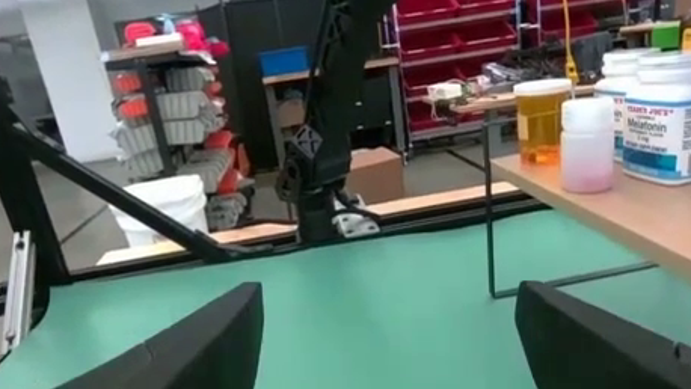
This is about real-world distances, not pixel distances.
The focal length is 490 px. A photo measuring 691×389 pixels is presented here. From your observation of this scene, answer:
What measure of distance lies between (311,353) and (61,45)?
16.638 feet

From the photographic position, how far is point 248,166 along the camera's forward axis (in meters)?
3.777

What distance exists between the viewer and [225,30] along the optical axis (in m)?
3.931

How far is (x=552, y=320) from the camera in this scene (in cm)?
8.9

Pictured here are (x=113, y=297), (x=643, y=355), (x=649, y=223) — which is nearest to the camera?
(x=643, y=355)

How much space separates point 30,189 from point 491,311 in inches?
21.64

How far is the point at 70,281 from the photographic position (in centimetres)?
64.1

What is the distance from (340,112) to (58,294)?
442 millimetres

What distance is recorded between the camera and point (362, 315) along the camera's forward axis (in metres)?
0.485

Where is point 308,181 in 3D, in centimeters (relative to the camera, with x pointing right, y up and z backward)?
(-4.8, 1.6, -63.5)

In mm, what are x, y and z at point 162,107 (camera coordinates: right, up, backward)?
(-947, 446, -2522)

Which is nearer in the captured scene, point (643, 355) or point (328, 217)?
point (643, 355)

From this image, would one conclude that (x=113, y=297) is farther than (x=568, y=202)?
Yes

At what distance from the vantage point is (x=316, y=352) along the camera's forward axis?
43.8 cm

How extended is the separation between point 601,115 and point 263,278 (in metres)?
0.415

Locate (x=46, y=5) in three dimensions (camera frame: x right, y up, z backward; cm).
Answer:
(-271.8, 171.7, -443.1)

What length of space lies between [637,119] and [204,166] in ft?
8.855

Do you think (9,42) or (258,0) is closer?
(258,0)

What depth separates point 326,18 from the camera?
0.531 m

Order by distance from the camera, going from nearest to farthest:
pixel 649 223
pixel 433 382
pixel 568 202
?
pixel 649 223 < pixel 568 202 < pixel 433 382

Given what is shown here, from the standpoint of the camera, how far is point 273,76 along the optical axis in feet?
12.697

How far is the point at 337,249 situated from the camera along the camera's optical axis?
2.120ft

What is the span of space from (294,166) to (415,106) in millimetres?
3396
